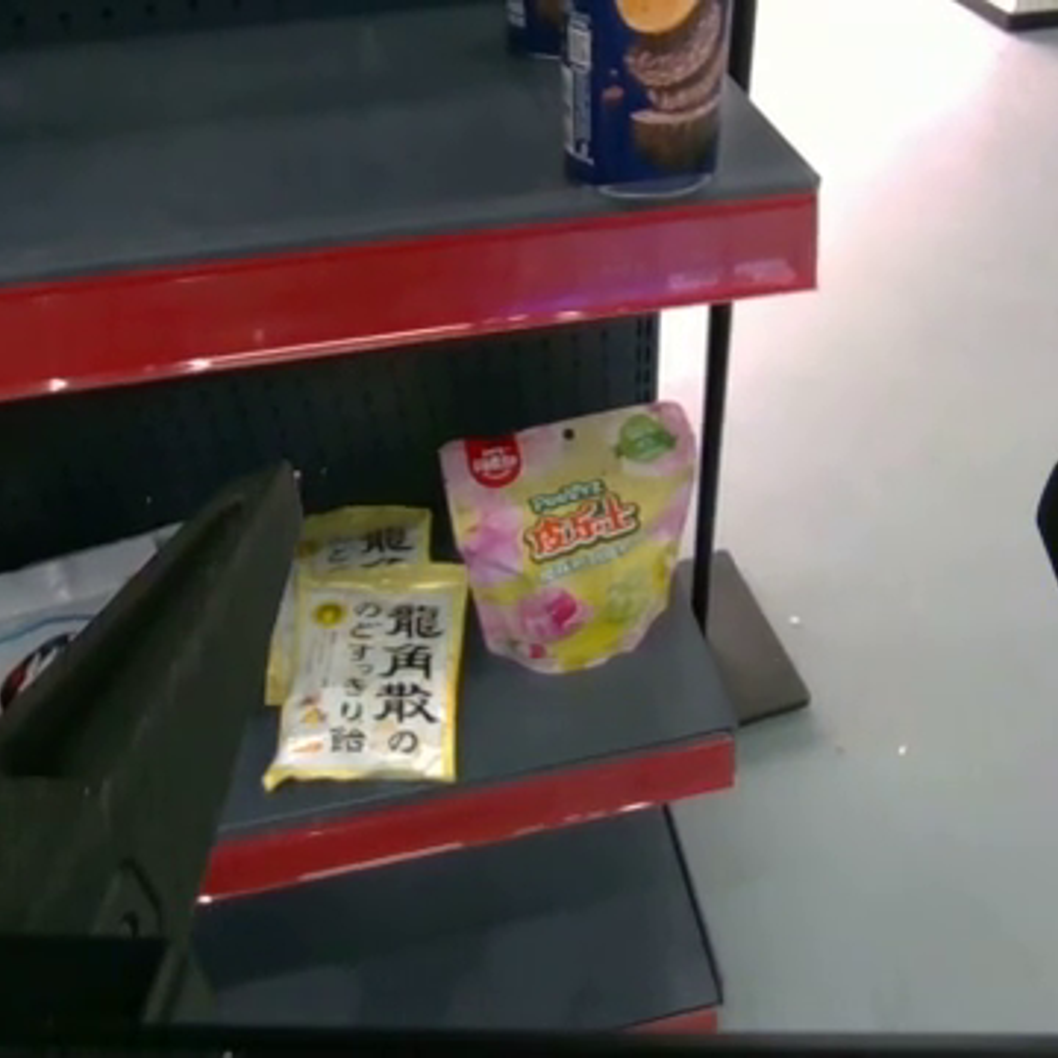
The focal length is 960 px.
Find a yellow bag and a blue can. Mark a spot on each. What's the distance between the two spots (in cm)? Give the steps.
Yellow bag: pixel (365, 665), depth ~ 71.9 cm
Blue can: pixel (639, 89), depth ~ 36.7 cm
Gap in the image plane ~ 32.8 cm
Depth gap = 71.9 - 36.7 = 35.2 cm
Distance = sqrt(gap in the image plane**2 + depth gap**2) = sqrt(32.8**2 + 35.2**2) = 48.1 cm
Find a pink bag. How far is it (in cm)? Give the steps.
Pixel: (568, 545)
Opposite edges: (466, 566), (685, 522)
Size in pixels = sqrt((685 - 466)**2 + (566 - 522)**2) = 223 px
Physical size ~ 16.0 cm
Distance from the camera = focal length * physical size / size in pixels = 960 * 16.0 / 223 = 68.9 cm
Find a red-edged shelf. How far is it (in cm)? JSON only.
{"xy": [245, 310], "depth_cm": 37.3}
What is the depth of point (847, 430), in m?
1.792
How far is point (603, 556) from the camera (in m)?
0.692
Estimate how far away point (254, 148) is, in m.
0.442
